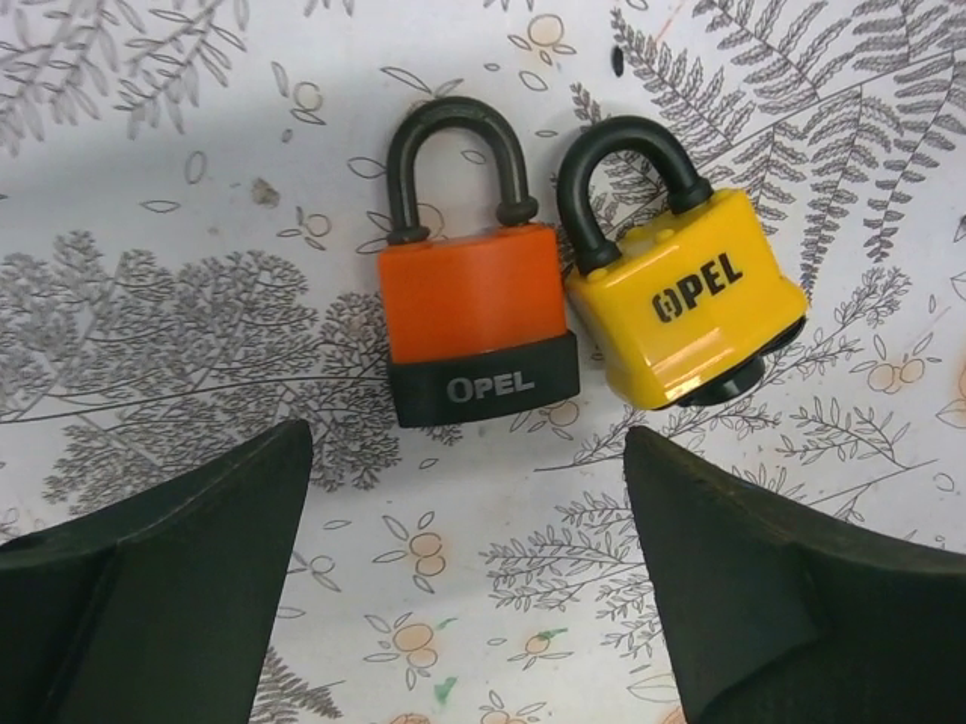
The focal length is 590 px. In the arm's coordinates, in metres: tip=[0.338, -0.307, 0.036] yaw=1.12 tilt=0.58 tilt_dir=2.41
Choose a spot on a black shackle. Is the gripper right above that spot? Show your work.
Black shackle: at (455, 112)
Going straight down, the gripper lands at: (455, 412)
Error right in the image ≈ -0.002 m
Error up in the image ≈ 0.077 m
Image right, in the arm's axes = (cos(yaw), sin(yaw)) = (cos(1.12), sin(1.12)) = (0.436, 0.900)
Image up, in the arm's axes = (-sin(yaw), cos(yaw)) = (-0.900, 0.436)
Move = error right * image right + error up * image up = -0.002 * (0.436, 0.900) + 0.077 * (-0.900, 0.436) = (-0.070, 0.032) m
Target = tip + move = (0.338, -0.307) + (-0.070, 0.032) = (0.268, -0.275) m
Distance to move = sqrt((-0.070)^2 + 0.032^2) = 0.077 m
Lined up (within 0.02 m)? 0.077 >= 0.02, so no
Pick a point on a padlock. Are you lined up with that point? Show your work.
Padlock: at (480, 340)
Going straight down, the gripper lands at: (455, 412)
Error right in the image ≈ 0.002 m
Error up in the image ≈ 0.028 m
Image right, in the arm's axes = (cos(yaw), sin(yaw)) = (cos(1.12), sin(1.12)) = (0.436, 0.900)
Image up, in the arm's axes = (-sin(yaw), cos(yaw)) = (-0.900, 0.436)
Move = error right * image right + error up * image up = 0.002 * (0.436, 0.900) + 0.028 * (-0.900, 0.436) = (-0.024, 0.014) m
Target = tip + move = (0.338, -0.307) + (-0.024, 0.014) = (0.314, -0.293) m
Distance to move = sqrt((-0.024)^2 + 0.014^2) = 0.028 m
Lined up (within 0.02 m)? 0.028 >= 0.02, so no
